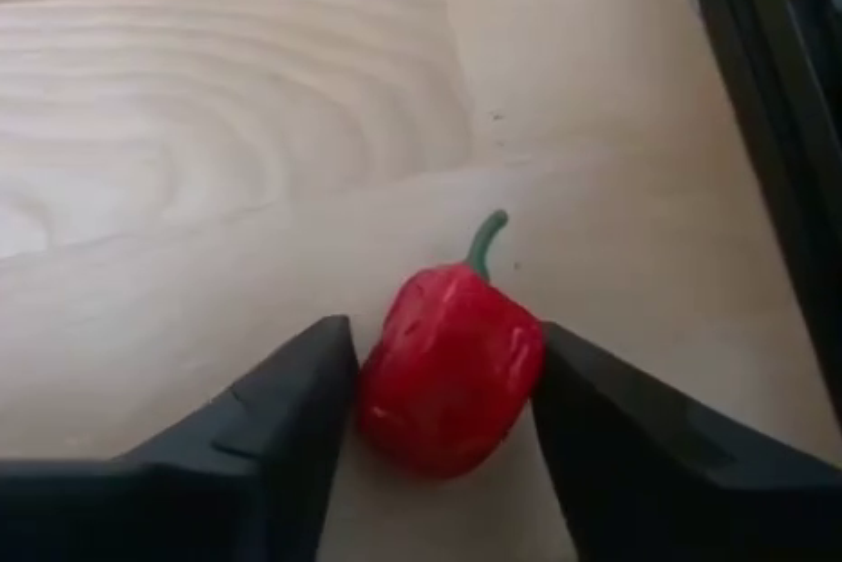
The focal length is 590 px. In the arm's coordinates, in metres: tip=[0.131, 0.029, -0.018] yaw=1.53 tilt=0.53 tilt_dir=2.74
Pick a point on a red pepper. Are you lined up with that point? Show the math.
Red pepper: pixel (449, 374)
Where the gripper would land: (443, 338)
Error right in the image ≈ -0.006 m
Error up in the image ≈ -0.004 m
Image right, in the arm's axes = (cos(yaw), sin(yaw)) = (cos(1.53), sin(1.53)) = (0.041, 0.999)
Image up, in the arm's axes = (-sin(yaw), cos(yaw)) = (-0.999, 0.041)
Move = error right × image right + error up × image up = -0.006 × (0.041, 0.999) + (-0.004) × (-0.999, 0.041) = (0.004, -0.006) m
New position = tip + move = (0.131, 0.029) + (0.004, -0.006) = (0.135, 0.023) m
Distance to move = √(0.004² + (-0.006)²) = 0.007 m
Lined up (within 0.02 m)? 0.007 < 0.02, so yes
